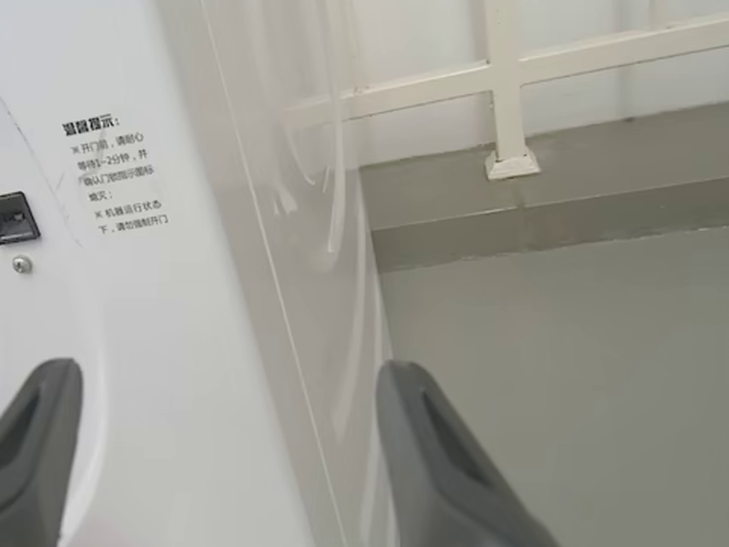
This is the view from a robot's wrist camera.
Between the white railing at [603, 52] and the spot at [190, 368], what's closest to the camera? spot at [190, 368]
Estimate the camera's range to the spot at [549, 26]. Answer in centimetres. 104.3
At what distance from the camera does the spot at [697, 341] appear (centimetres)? 87.8
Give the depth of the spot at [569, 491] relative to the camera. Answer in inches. 28.8
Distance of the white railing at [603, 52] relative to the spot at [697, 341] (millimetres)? 400
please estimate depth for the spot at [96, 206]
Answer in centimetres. 27.2
